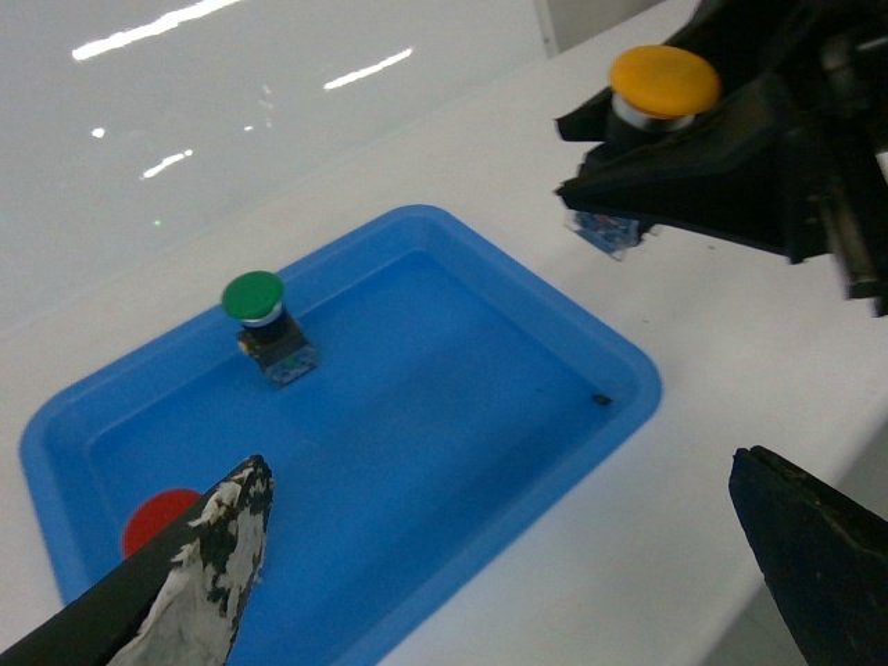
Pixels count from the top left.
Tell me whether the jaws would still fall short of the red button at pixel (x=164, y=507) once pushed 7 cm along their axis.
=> yes
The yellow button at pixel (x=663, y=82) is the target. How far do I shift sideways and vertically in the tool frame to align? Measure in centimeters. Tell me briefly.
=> Go 6.1 cm right and 5.1 cm up.
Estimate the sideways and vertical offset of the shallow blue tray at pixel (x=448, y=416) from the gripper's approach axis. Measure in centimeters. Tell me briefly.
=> Go 1.4 cm left and 15.3 cm down.
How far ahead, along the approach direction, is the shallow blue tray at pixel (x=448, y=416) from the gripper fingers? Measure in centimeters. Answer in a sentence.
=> The approach depth from the fingertips to the shallow blue tray at pixel (x=448, y=416) is about 20.9 cm.
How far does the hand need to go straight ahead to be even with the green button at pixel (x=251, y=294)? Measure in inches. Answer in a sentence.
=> Along the tool axis, the green button at pixel (x=251, y=294) sits beyond the tool tip by 9.0 in.
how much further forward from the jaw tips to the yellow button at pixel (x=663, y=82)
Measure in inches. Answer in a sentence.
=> Depth-wise, along the approach, the yellow button at pixel (x=663, y=82) lies in front of the fingers by 5.1 in.
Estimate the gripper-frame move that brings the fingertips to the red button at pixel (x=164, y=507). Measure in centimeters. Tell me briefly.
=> Move 14.2 cm left, 12.3 cm down and 10.4 cm forward.
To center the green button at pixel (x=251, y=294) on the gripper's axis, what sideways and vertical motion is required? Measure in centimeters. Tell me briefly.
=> Shift 13.2 cm left and 7.5 cm down.
